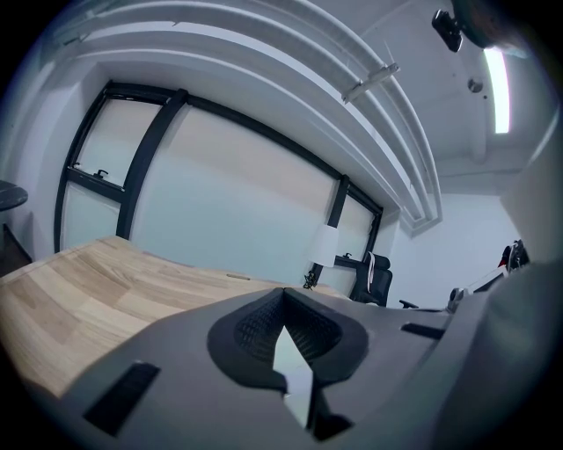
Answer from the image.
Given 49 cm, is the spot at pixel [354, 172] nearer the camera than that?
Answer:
nope
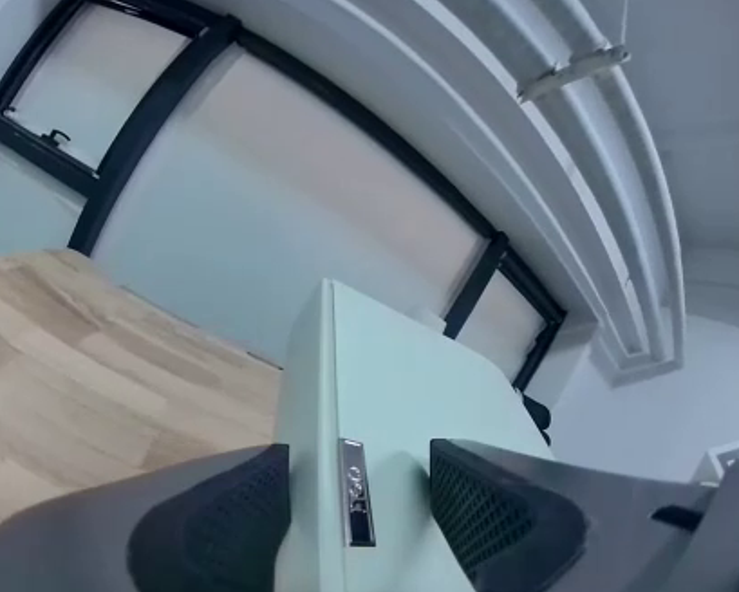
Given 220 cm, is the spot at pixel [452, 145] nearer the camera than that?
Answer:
yep
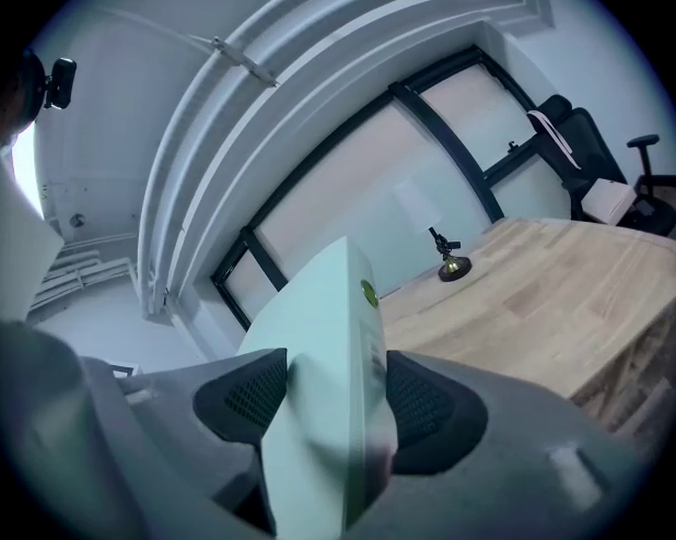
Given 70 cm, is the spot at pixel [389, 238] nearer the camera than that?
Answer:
nope
